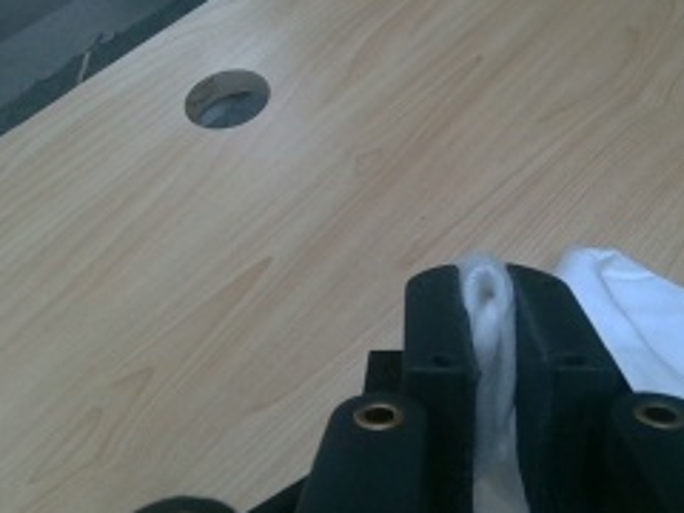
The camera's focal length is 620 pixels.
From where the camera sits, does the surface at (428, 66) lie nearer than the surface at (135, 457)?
No
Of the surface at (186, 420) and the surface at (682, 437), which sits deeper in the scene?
The surface at (186, 420)
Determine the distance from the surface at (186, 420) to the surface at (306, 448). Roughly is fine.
5 centimeters
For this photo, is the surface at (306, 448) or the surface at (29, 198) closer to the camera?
The surface at (306, 448)
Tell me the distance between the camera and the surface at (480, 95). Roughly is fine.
34 centimeters
